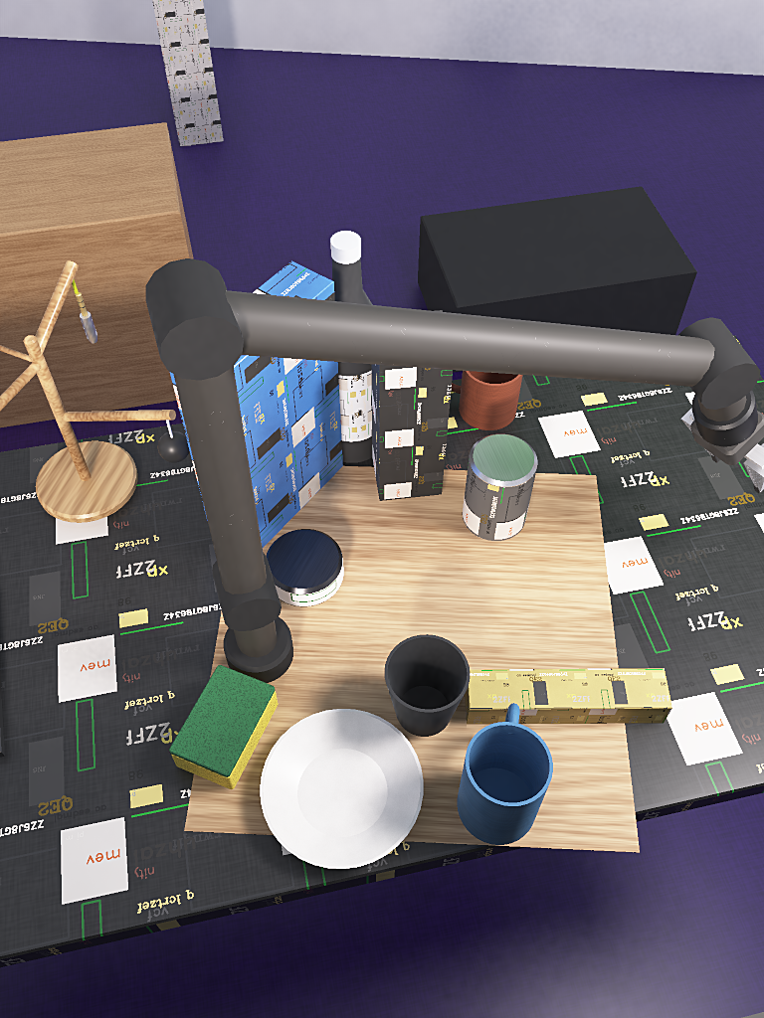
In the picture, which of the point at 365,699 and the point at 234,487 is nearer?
the point at 234,487

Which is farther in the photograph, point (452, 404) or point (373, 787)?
point (452, 404)

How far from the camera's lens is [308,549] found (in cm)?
102.5

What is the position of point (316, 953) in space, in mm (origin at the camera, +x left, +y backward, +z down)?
(113, -1619, 771)

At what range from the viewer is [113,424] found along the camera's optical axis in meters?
2.342

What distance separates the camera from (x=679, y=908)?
166.5 cm

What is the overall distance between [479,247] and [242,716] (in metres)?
1.778

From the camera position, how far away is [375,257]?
2.731 m

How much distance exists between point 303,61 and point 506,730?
316.0 cm

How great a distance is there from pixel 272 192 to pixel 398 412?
2.157 m

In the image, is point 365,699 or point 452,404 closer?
point 365,699

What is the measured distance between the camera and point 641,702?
91.6 cm

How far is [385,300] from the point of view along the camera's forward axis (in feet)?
8.598

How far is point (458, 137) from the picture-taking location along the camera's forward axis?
310.0cm

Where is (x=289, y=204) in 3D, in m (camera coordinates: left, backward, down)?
(0.284, -2.883, -0.940)

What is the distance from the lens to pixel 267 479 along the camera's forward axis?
0.995 m

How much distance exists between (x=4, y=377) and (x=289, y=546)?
146.2 centimetres
